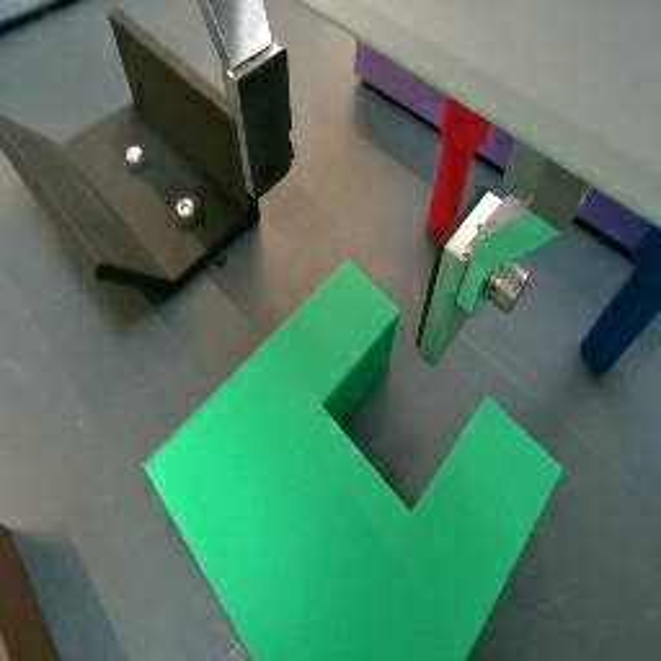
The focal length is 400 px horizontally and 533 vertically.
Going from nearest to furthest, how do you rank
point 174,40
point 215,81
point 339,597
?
point 339,597, point 215,81, point 174,40

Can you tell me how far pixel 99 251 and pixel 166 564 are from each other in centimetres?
9.9

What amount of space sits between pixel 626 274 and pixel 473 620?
174 mm

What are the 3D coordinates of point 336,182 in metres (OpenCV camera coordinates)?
(0.008, -0.067, 0.242)

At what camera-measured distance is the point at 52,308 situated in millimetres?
199

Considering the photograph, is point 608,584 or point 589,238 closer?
point 608,584

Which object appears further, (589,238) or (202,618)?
(589,238)

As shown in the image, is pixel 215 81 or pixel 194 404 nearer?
pixel 194 404

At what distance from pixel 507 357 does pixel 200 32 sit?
297mm

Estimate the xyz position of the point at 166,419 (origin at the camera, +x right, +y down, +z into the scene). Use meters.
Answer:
(-0.068, 0.029, 0.174)

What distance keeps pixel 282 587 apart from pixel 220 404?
0.052 m

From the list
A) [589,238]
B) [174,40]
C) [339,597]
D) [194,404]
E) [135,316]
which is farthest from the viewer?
[174,40]

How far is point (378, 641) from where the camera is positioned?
0.112 m

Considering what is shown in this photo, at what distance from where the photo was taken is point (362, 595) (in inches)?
4.61

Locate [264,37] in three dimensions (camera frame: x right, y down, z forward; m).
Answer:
(-0.022, -0.081, 0.148)

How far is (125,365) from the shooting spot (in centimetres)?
18.5

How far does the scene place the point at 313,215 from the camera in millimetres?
229

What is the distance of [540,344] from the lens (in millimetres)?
192

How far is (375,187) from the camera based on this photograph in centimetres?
24.1

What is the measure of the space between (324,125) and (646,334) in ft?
0.662

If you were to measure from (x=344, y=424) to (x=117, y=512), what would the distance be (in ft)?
0.309

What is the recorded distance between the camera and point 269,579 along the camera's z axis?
11.9 cm

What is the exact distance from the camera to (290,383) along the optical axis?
0.484 ft
